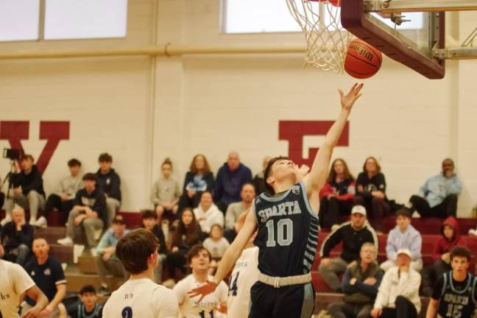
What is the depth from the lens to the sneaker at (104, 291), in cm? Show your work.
Edge pixels: (97, 291), (111, 291)
Real size across the view ≈ 23.0 cm
Size in the image = 111 - 97 = 14 px
Focal length ≈ 760 px
Distance from the camera = focal length * real size / size in the image = 760 * 23.0 / 14 = 1248.6 cm
